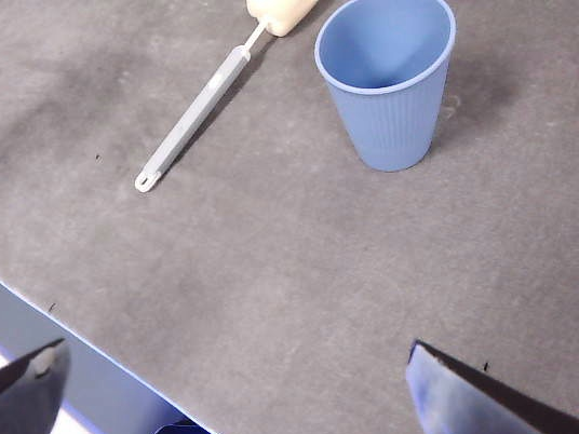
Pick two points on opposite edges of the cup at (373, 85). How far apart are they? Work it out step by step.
Physical size ≈ 6.7 cm
Edge pixels: (327, 85), (443, 85)
Apparent size = 443 − 327 = 116 px
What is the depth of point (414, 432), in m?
0.304
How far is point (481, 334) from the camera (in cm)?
31.3
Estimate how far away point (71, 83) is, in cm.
54.8
